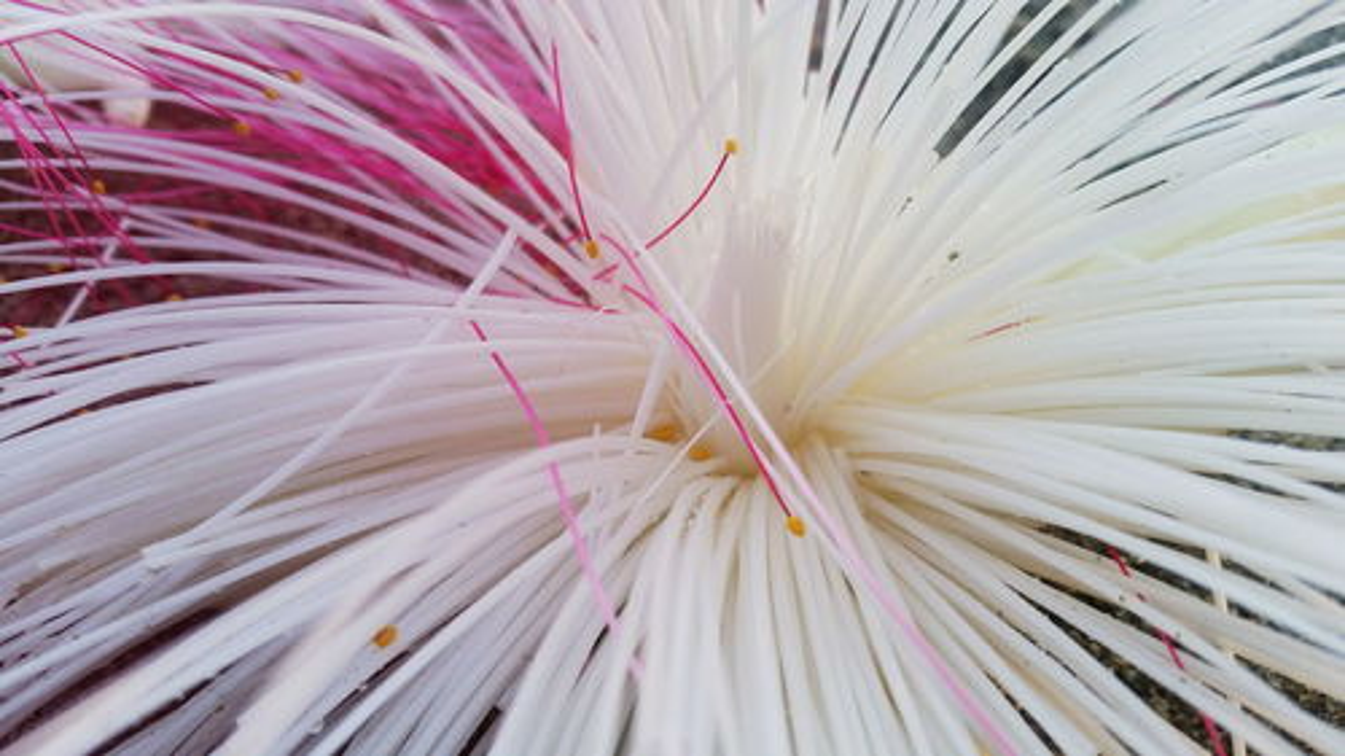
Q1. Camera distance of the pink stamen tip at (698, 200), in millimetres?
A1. ~161 millimetres

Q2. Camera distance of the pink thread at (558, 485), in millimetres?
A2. ~141 millimetres

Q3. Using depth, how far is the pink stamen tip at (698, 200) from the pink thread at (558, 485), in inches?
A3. ~1.1 inches

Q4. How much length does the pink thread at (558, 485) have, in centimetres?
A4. ~2.4 centimetres

